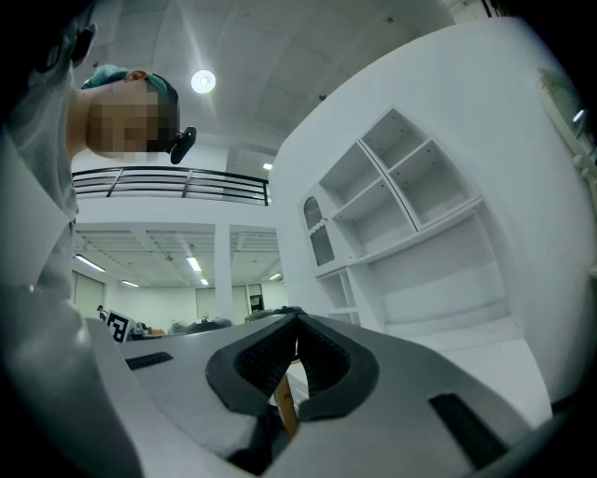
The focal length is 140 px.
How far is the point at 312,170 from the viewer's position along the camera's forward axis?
58.92 inches

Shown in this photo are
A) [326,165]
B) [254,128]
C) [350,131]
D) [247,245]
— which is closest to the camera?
[350,131]

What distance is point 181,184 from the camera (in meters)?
1.983

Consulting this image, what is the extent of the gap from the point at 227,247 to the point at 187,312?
525.6cm

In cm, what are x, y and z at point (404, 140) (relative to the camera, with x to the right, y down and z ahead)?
(63.4, -62.0, 63.2)

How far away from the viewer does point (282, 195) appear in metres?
2.161

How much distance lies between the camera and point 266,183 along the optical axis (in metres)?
2.930

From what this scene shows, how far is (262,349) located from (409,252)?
0.902 meters

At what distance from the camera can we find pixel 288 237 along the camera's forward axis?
1.927 m

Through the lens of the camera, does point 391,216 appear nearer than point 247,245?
Yes

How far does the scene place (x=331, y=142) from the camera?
1.223 m

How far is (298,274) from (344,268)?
0.966 metres

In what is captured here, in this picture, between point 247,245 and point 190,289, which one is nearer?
point 247,245

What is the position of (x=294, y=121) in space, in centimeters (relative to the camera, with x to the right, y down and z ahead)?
(-18.4, -357.9, 344.5)

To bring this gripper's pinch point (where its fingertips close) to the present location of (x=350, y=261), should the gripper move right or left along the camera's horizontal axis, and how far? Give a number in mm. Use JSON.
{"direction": "right", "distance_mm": 288}

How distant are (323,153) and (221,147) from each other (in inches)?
129.57

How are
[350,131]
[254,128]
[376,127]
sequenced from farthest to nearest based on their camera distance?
1. [254,128]
2. [350,131]
3. [376,127]

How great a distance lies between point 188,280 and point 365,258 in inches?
238.56

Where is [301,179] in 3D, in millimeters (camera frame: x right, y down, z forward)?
(16, -779, 1674)

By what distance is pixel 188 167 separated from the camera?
220.0 centimetres

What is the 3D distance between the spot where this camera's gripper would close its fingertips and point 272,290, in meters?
6.769

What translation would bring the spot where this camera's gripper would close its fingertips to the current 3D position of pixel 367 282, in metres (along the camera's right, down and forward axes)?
(0.417, 0.196, 0.698)

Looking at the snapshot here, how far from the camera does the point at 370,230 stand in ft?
2.924

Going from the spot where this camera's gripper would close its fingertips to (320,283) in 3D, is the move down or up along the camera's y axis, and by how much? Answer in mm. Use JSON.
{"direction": "down", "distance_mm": 236}

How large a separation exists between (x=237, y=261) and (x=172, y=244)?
1824 mm

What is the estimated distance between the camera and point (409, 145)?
2.017 feet

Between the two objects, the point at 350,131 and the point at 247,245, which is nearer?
the point at 350,131
